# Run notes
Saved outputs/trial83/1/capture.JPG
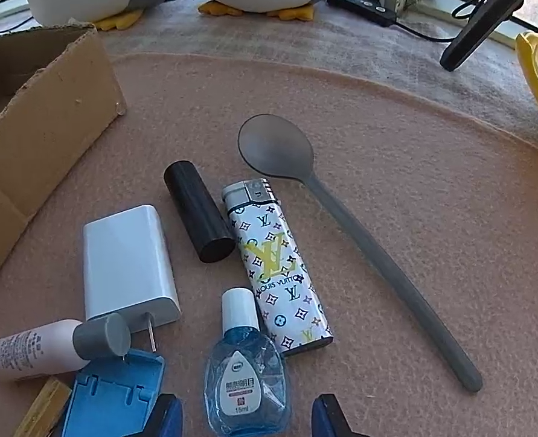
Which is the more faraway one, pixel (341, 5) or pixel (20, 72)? Between pixel (341, 5) and pixel (20, 72), the object deeper in the scene is pixel (341, 5).
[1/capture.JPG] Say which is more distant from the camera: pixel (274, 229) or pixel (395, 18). Depth comparison of pixel (274, 229) and pixel (395, 18): the farther is pixel (395, 18).
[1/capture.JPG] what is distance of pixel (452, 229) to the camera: Measured from the camera, pixel (452, 229) is 16.9 centimetres away.
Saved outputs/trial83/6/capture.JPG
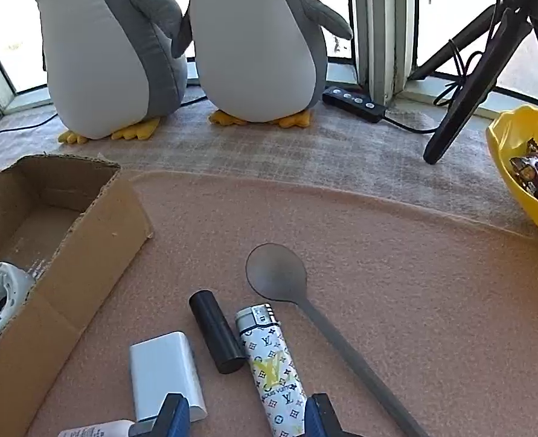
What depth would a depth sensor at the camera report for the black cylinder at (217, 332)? Looking through the camera, the black cylinder at (217, 332) is about 20.0 centimetres away.
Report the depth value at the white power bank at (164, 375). Seen from the camera, the white power bank at (164, 375) lies at a depth of 17.6 centimetres.
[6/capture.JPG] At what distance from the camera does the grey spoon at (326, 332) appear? From where the picture was taken, the grey spoon at (326, 332) is about 20.1 centimetres away.
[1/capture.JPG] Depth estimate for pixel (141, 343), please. Pixel (141, 343) sits 13.9 centimetres from the camera.
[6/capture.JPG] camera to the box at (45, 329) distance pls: From the lens, the box at (45, 329) is about 18.8 centimetres away.
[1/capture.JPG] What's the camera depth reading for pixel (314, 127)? The image puts pixel (314, 127) at a depth of 20.9 centimetres.
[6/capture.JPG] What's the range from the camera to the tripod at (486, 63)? The camera is separated from the tripod at (486, 63) by 24.6 centimetres.
